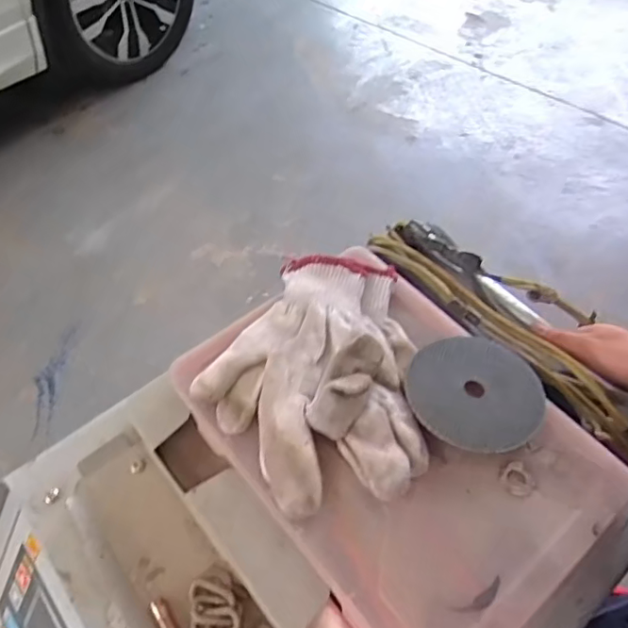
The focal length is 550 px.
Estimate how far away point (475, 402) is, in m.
0.41
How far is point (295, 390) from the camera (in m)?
0.39
